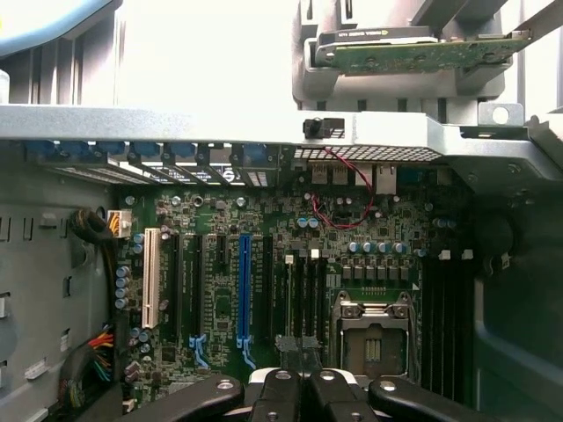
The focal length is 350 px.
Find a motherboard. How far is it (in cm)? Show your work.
Position in the image: (235, 277)
Edge pixels: (116, 297), (423, 275)
Apparent size = sqrt((423 - 116)^2 + (297 - 275)^2) = 308 px
True size ≈ 27.6 cm
Distance from the camera = focal length * true size / apparent size = 350 * 27.6 / 308 = 31.4 cm
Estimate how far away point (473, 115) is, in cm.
34.1
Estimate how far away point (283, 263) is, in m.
0.315
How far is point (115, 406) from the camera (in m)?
0.274
